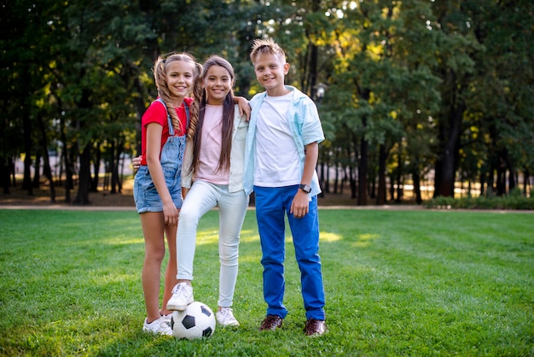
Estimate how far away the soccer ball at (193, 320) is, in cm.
340.8
